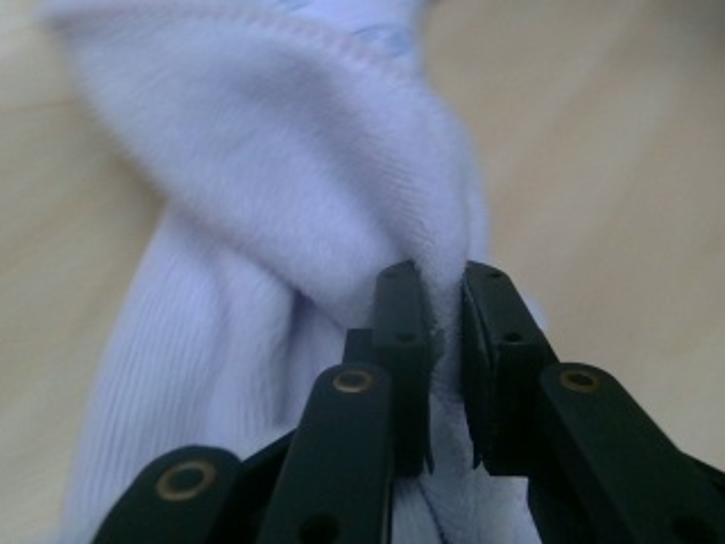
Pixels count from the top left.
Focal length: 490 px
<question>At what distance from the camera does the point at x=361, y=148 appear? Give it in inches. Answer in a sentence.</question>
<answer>The point at x=361, y=148 lies at roughly 4.1 inches from the camera.</answer>
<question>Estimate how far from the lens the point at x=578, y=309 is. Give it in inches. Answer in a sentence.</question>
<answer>As far as I can tell, the point at x=578, y=309 is 5.4 inches from the camera.</answer>
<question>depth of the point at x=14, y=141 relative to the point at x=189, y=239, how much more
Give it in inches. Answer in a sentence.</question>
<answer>The point at x=14, y=141 is more remote from the camera than the point at x=189, y=239 by 0.9 inches.</answer>
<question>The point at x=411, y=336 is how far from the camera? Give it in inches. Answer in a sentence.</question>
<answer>Measured from the camera, the point at x=411, y=336 is 3.1 inches away.</answer>
